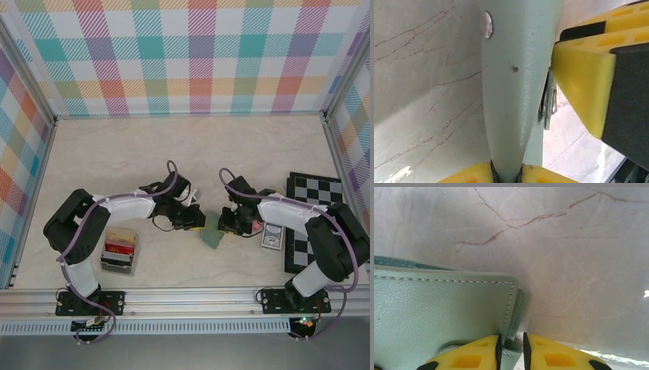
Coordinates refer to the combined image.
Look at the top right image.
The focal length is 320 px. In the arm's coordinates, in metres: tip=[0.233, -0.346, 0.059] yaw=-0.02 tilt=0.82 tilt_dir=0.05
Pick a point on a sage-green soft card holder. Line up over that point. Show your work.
Sage-green soft card holder: at (518, 54)
Spot straight below the gripper: (428, 127)
Offset right in the picture ≈ 0.000 m
Offset up in the picture ≈ 0.041 m
Picture right, in the arm's axes = (cos(yaw), sin(yaw)) = (cos(-0.02), sin(-0.02)) = (1.000, -0.020)
Picture up, in the arm's axes = (-sin(yaw), cos(yaw)) = (0.020, 1.000)
Move = offset right × picture right + offset up × picture up = 0.000 × (1.000, -0.020) + 0.041 × (0.020, 1.000) = (0.001, 0.041) m
Target = tip + move = (0.233, -0.346) + (0.001, 0.041) = (0.234, -0.305) m
Distance to move = √(0.001² + 0.041²) = 0.041 m
Already lined up (within 0.02 m)? 0.041 ≥ 0.02, so no
